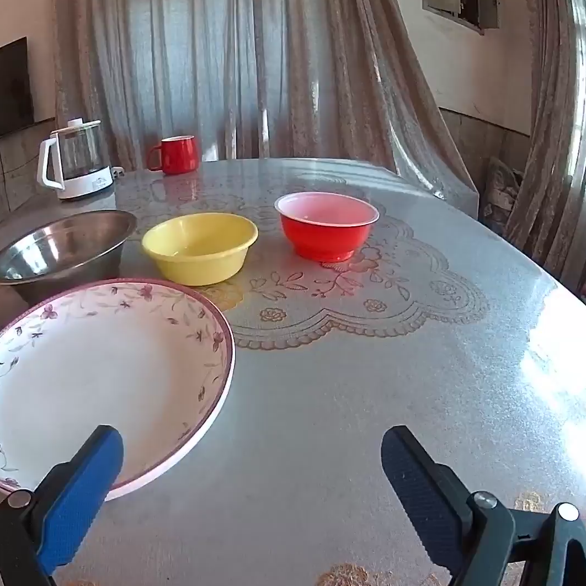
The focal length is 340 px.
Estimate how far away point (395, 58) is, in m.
1.30
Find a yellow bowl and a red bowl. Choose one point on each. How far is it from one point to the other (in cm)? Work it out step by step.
Yellow bowl: at (218, 254), depth ≈ 28.5 cm
Red bowl: at (331, 239), depth ≈ 32.7 cm
Difference in the image plane ≈ 11.2 cm
Depth difference = 32.7 − 28.5 = 4.2 cm
Distance = √(difference in the image plane² + depth difference²) = √(11.2² + 4.2²) = 12.0 cm
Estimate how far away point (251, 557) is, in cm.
13.5
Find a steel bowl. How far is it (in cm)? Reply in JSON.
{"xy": [70, 252], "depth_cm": 35.3}
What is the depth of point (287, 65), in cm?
142.2
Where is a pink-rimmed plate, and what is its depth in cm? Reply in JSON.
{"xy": [138, 357], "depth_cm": 23.8}
